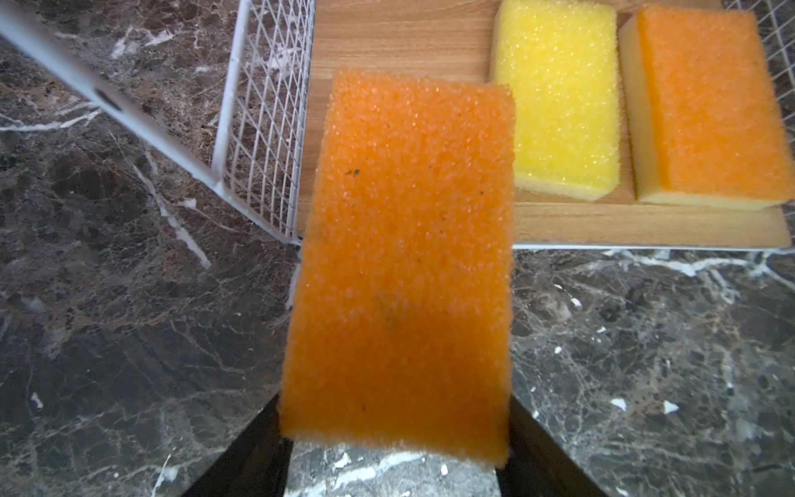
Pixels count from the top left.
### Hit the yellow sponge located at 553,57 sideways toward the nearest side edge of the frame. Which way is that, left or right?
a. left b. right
b

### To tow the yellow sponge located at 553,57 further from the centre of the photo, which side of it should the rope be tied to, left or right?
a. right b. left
a

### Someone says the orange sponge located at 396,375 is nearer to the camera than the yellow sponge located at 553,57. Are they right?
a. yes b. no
a

